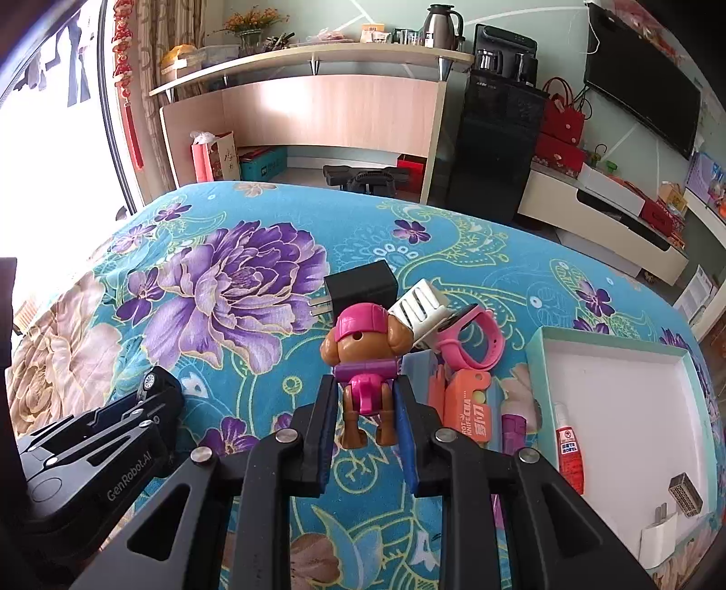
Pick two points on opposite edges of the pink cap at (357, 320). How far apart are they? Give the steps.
Physical size ≈ 2.7 cm
Edge pixels: (336, 324), (387, 315)
Size in pixels = √((387 − 336)² + (324 − 315)²) = 52 px
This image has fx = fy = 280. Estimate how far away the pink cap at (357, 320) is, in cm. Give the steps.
Depth = focal length × physical size / size in pixels = 280 × 2.7 / 52 = 14.5 cm
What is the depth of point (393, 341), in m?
0.14
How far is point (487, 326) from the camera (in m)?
0.21
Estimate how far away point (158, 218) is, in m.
0.33
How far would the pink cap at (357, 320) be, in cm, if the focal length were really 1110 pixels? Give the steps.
Depth = focal length × physical size / size in pixels = 1110 × 2.7 / 52 = 57.6 cm
